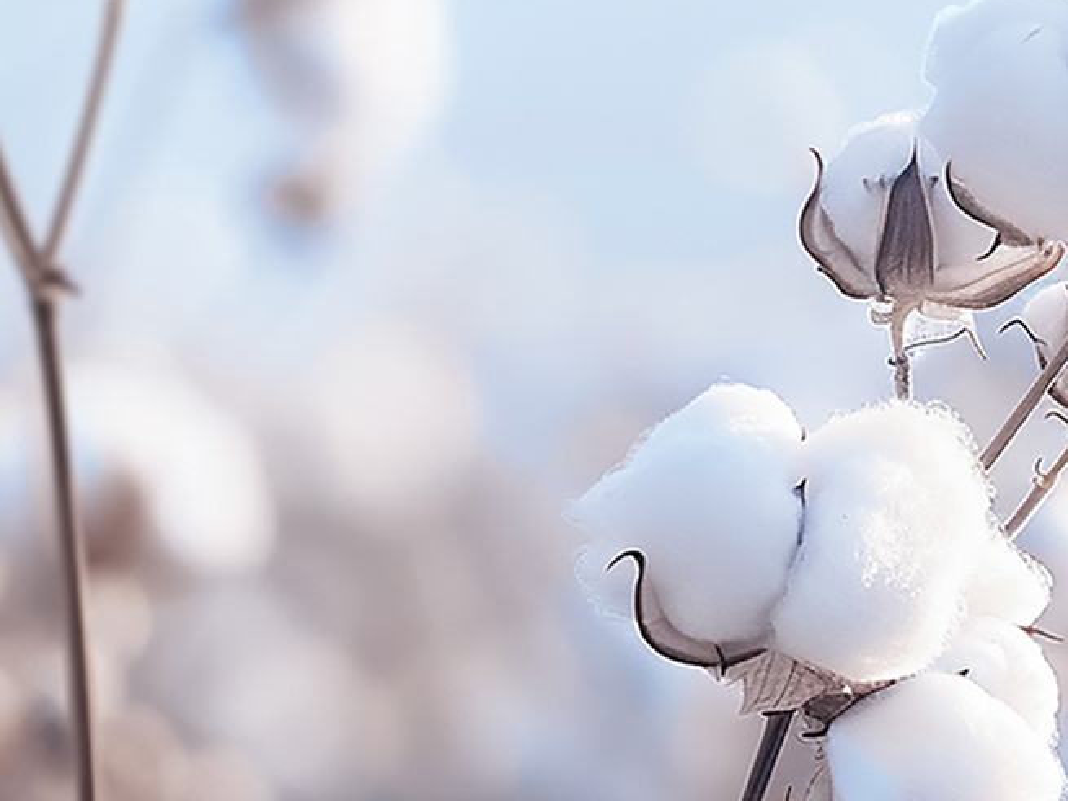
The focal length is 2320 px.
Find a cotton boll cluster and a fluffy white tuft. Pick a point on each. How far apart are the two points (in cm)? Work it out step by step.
Cotton boll cluster: pixel (806, 535), depth ≈ 43.0 cm
Fluffy white tuft: pixel (703, 514), depth ≈ 42.6 cm
Difference across the image ≈ 1.9 cm
Depth difference = 43.0 - 42.6 = 0.4 cm
Straight-line distance = sqrt(difference across the image^2 + depth difference^2) = sqrt(1.9^2 + 0.4^2) = 1.9 cm
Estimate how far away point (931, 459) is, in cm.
43.2
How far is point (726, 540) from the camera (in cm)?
42.5
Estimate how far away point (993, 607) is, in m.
0.47
